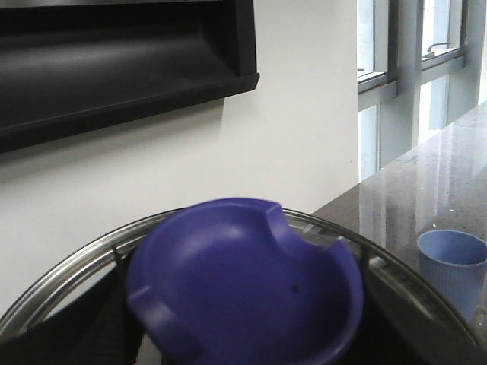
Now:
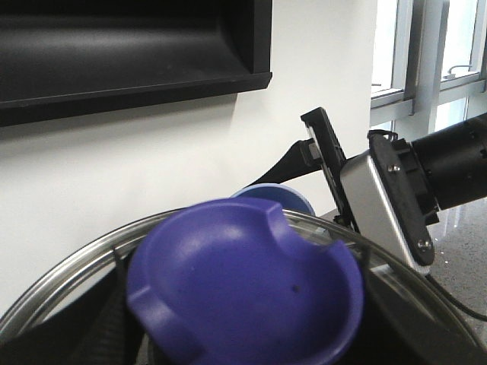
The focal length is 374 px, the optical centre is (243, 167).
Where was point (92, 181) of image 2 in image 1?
[83, 202]
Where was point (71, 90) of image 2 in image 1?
[53, 113]
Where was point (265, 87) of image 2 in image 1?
[254, 88]
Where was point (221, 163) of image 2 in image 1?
[213, 169]
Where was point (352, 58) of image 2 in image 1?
[336, 49]
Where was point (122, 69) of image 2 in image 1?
[104, 85]
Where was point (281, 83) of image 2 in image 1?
[269, 81]
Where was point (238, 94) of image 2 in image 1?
[225, 98]
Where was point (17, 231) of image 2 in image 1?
[9, 263]
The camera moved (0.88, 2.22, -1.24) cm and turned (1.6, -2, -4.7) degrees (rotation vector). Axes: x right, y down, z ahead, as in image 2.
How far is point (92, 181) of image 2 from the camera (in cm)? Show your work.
Same point in image 1: (83, 202)
Lens distortion: small
Corrected for the turn = (83, 202) rotated by (-1.6, 2, 4.7) degrees = (95, 199)
Disparity in y = 199 − 181 = 18 px
Pixels from centre = 199 − 167 = 32 px
Depth = (focal length × move down − pixels from centre × move ahead) / disparity = (374 × 2.22 − 32 × (-1.24)) / 18 = (830.28 − (-39.68)) / 18 = 869.96 / 18 = 48.3 cm
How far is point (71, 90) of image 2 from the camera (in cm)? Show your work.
Same point in image 1: (53, 113)
Lens distortion: small
Corrected for the turn = (53, 113) rotated by (-1.6, 2, 4.7) degrees = (74, 110)
Disparity in y = 110 − 90 = 20 px
Pixels from centre = 110 − 167 = -57 px
Depth = (focal length × move down − pixels from centre × move ahead) / disparity = (374 × 2.22 − (-57) × (-1.24)) / 20 = (830.28 − 70.68) / 20 = 759.6 / 20 = 38.0 cm
